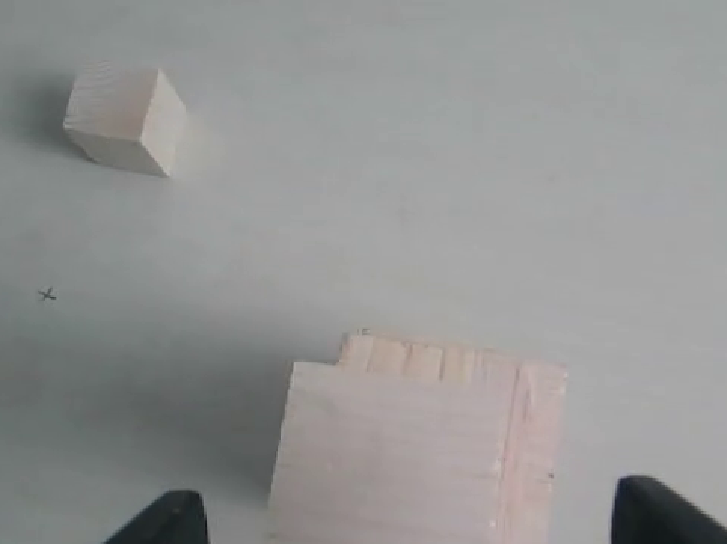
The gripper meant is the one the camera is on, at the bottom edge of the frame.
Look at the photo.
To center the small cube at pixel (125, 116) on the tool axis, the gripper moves 4.9 in left and 1.8 in up.
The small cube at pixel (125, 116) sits 11.6 in from the gripper's fingertips.
